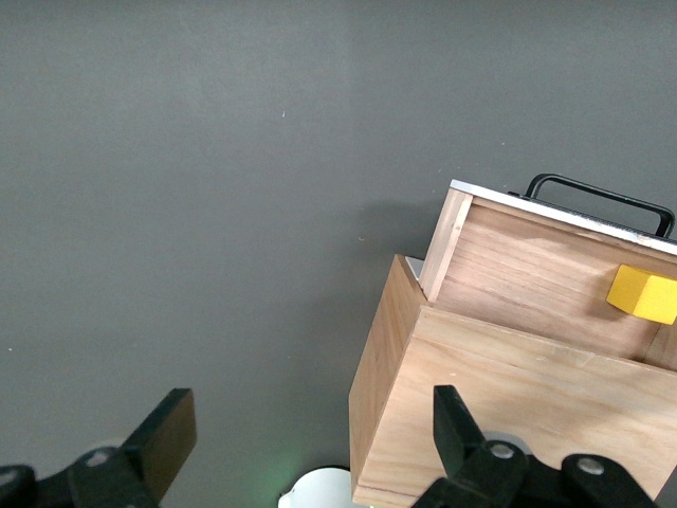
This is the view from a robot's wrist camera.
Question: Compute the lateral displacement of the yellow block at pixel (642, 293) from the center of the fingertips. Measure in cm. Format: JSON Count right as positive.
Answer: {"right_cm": 33.9}

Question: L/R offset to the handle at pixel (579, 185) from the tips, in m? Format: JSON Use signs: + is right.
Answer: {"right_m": 0.265}

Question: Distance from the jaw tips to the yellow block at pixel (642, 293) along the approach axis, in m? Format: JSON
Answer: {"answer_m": 0.282}

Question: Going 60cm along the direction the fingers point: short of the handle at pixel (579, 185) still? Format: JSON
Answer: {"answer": false}

